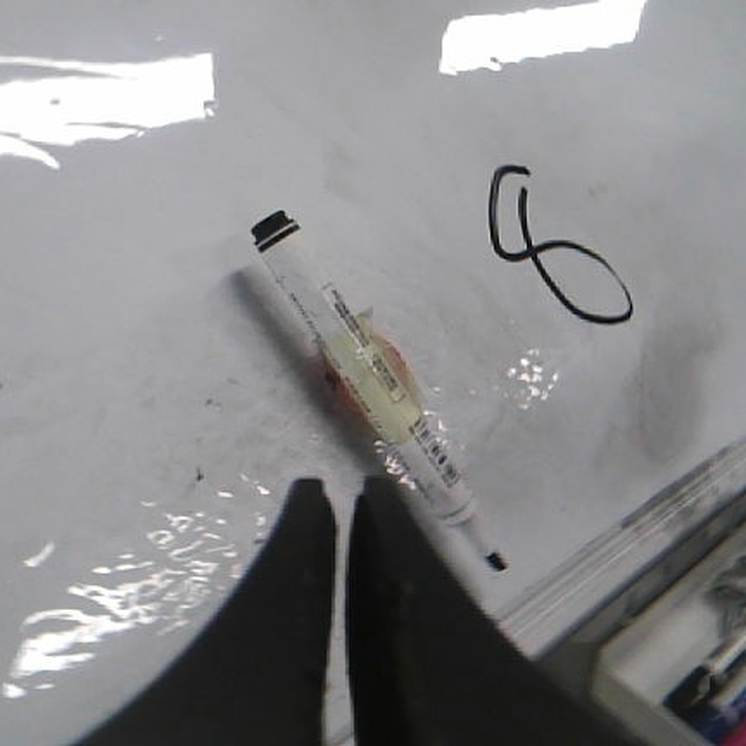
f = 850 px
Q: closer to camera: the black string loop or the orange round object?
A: The orange round object
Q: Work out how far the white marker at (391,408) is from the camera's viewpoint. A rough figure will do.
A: About 0.28 metres
